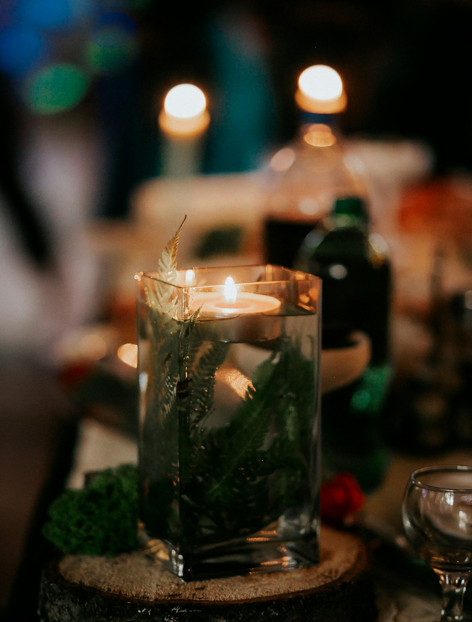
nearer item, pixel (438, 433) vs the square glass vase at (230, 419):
square glass vase at (230, 419)
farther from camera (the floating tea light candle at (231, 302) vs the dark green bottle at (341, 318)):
dark green bottle
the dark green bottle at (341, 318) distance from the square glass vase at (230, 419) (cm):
19.3
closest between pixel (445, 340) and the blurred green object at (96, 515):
blurred green object at (96, 515)
